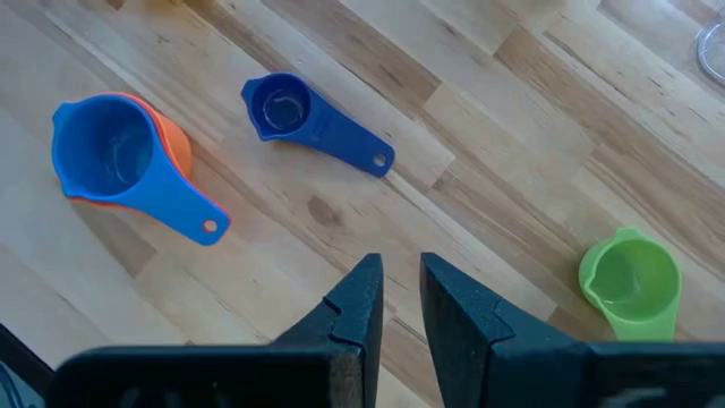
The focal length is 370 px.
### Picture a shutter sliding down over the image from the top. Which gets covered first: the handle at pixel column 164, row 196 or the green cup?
the handle

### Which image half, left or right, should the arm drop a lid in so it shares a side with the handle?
left

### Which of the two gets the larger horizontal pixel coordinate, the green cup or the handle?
the green cup

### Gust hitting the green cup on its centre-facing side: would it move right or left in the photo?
right

